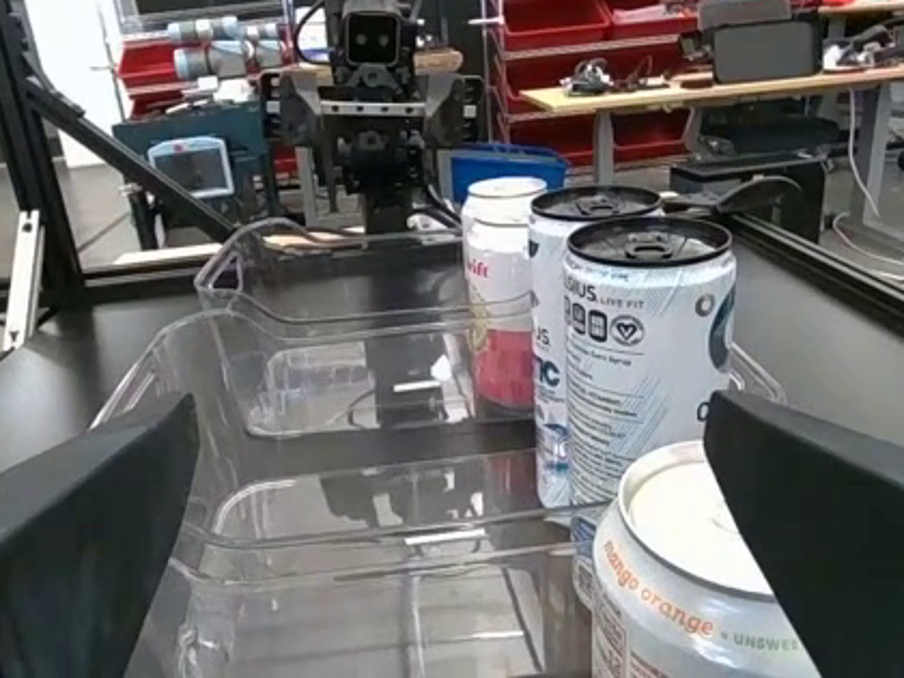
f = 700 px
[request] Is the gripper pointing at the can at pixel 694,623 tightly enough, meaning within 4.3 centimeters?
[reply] No
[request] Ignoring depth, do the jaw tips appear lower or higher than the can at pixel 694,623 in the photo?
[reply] Higher
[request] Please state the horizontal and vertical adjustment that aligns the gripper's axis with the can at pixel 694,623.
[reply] Right: 5.4 centimeters, down: 6.0 centimeters
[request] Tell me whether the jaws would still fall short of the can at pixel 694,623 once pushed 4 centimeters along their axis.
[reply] No
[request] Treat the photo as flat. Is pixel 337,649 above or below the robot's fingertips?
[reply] Below
